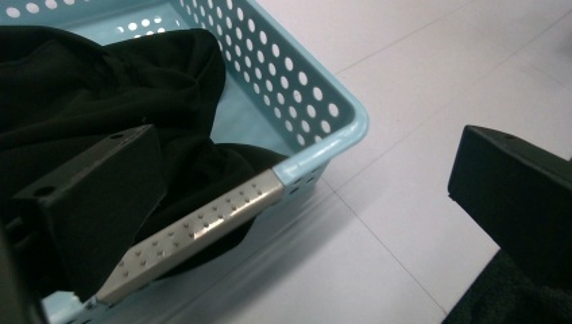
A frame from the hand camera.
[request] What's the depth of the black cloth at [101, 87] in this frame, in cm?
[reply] 22.0
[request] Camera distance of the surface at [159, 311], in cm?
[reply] 17.1
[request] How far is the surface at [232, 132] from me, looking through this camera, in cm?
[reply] 23.9
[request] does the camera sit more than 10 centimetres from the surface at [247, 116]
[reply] Yes
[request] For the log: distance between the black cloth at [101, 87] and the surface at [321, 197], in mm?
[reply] 186
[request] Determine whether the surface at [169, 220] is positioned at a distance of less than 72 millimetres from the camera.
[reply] No
